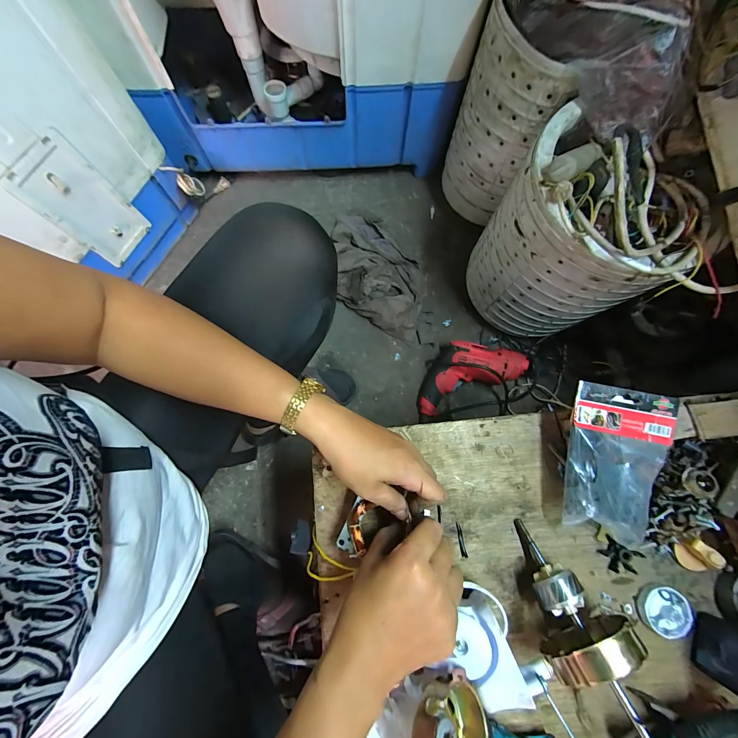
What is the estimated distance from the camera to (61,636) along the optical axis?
0.186 m

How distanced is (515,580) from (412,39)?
835mm

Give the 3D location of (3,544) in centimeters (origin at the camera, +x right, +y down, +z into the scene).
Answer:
(-20.5, 9.9, 18.0)

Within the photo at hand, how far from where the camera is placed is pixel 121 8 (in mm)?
464

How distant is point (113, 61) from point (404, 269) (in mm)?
629

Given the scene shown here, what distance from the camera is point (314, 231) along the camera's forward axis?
0.314 meters

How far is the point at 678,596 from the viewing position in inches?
13.18

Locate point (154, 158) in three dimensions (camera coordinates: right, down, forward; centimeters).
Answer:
(-41.7, -40.8, 62.4)

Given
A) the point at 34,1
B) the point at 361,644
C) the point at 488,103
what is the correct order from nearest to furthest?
the point at 361,644 < the point at 34,1 < the point at 488,103

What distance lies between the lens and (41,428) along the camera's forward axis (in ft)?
0.634

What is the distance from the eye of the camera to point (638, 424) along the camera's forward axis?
335mm

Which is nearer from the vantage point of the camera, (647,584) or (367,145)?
(647,584)

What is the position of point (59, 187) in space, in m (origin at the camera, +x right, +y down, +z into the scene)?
(-0.483, -0.283, 0.502)

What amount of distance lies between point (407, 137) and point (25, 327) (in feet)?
2.581

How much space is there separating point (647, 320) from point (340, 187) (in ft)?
2.463

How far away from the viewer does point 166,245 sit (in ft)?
2.514

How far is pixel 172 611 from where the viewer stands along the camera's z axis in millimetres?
348

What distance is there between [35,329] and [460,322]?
2.342 ft

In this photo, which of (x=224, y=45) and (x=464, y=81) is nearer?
(x=464, y=81)

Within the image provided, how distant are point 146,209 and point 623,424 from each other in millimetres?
889

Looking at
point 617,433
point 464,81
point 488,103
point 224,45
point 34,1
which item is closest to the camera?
point 617,433

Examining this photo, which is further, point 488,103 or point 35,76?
point 488,103

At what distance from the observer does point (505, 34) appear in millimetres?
460
